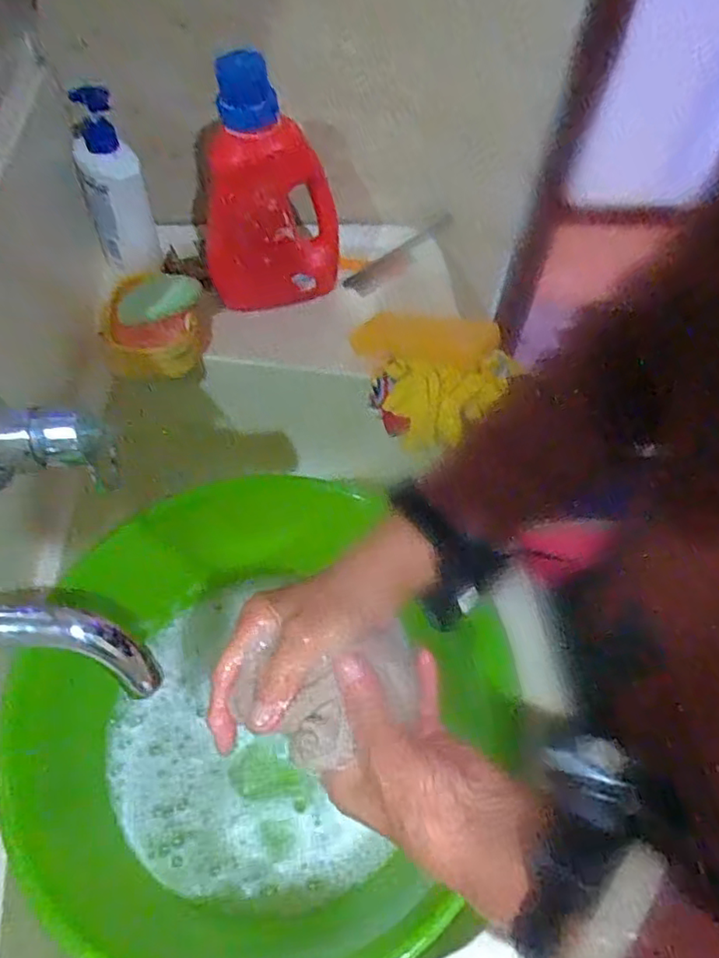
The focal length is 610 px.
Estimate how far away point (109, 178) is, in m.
0.611
